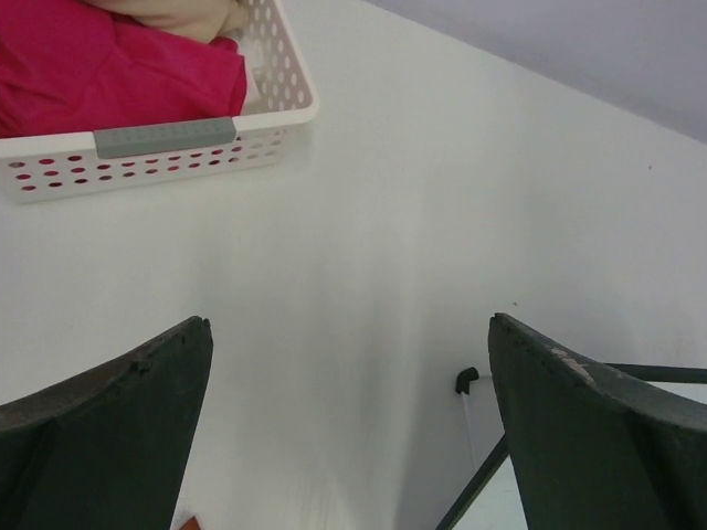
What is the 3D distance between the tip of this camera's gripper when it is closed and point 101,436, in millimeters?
79

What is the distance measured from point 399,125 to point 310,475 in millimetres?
315

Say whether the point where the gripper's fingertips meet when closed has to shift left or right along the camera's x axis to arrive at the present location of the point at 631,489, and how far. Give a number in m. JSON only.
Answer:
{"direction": "right", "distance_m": 0.044}

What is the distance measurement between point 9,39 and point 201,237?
16.1cm

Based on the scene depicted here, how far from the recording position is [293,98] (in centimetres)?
34.1

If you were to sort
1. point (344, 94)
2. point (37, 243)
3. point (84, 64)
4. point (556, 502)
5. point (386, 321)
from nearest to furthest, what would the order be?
point (556, 502)
point (84, 64)
point (37, 243)
point (386, 321)
point (344, 94)

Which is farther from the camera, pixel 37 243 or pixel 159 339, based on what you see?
pixel 37 243

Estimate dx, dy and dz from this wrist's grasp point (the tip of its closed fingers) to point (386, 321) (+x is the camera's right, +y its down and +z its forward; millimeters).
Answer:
(27, 26, 231)

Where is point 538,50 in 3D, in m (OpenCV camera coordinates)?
(0.215, -0.250, 0.552)

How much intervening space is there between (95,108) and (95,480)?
26.9 cm

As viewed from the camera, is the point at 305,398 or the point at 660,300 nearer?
the point at 305,398

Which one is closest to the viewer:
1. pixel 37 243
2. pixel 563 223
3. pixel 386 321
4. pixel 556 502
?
pixel 556 502

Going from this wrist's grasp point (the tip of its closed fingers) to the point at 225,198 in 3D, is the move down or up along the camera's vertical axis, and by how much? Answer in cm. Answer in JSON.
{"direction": "up", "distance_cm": 7.0}

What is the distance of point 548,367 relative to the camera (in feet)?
0.337

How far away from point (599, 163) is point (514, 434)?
0.511 metres

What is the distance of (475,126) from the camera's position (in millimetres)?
493

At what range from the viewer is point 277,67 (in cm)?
34.9

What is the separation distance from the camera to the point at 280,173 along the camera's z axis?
1.284 ft

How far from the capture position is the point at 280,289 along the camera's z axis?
0.358 m

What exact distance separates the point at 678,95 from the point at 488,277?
0.400 metres

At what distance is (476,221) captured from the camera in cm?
45.0

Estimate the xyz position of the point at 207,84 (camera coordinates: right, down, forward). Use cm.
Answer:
(-9.8, -12.1, 31.9)

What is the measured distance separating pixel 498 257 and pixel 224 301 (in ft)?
0.827

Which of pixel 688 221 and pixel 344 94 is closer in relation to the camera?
pixel 344 94

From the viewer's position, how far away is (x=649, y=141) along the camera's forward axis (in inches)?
23.51

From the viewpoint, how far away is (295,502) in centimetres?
31.2

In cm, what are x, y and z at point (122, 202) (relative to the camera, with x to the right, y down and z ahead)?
(-16.4, -4.4, 33.7)
